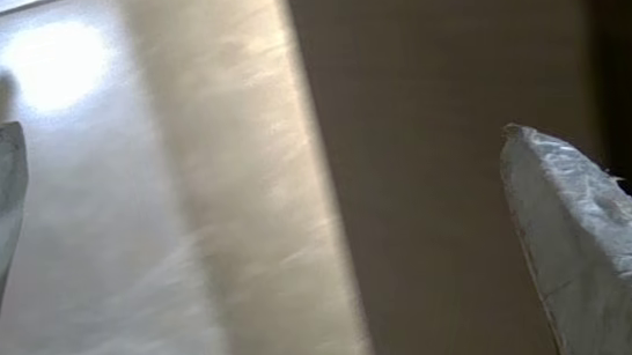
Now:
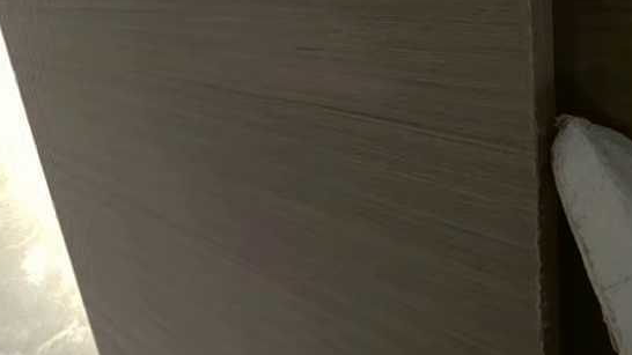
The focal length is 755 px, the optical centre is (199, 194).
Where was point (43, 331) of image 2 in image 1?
[282, 250]
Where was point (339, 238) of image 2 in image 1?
[485, 16]
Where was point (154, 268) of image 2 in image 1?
[380, 104]
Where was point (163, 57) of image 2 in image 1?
out of view
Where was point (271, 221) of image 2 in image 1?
[450, 25]
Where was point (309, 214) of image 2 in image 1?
[470, 9]
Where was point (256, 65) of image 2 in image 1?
out of view
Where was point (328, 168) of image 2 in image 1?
out of view
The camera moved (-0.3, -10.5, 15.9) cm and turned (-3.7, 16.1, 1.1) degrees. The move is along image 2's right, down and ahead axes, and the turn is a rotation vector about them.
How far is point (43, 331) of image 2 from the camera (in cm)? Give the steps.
In image 1: (282, 250)
Lens distortion: small
Corrected for the turn = (282, 250) rotated by (3.7, -16.1, -1.1) degrees = (69, 202)
Shift in y = 202 − 331 = -129 px
Pixels from centre = 202 − 194 = 8 px
Depth = (focal length × move down − pixels from centre × move ahead) ÷ shift = (755 × (-10.5) − 8 × 15.9) ÷ (-129) = (-7927.5 − 127.2) ÷ (-129) = -8054.7 ÷ (-129) = 62.4 cm
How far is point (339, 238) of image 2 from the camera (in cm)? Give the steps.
In image 1: (485, 16)
Lens distortion: small
Corrected for the turn = (485, 16) rotated by (3.7, -16.1, -1.1) degrees = (259, -27)
Shift in y = -27 − 238 = -265 px
Pixels from centre = -27 − 194 = -221 px
Depth = (focal length × move down − pixels from centre × move ahead) ÷ shift = (755 × (-10.5) − (-221) × 15.9) ÷ (-265) = (-7927.5 − (-3513.9)) ÷ (-265) = -4413.6 ÷ (-265) = 16.7 cm
